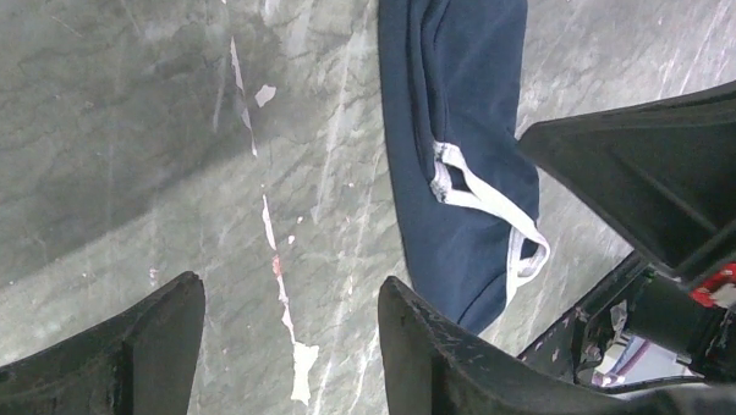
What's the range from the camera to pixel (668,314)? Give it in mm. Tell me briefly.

496 mm or so.

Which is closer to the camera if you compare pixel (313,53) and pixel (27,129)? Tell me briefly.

I'd say pixel (27,129).

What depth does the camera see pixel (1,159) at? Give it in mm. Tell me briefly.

Depth: 132 mm.

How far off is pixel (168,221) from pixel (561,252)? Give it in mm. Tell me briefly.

~314 mm

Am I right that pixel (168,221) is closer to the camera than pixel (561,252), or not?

Yes.

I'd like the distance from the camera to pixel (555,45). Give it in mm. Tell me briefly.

The depth is 309 mm.

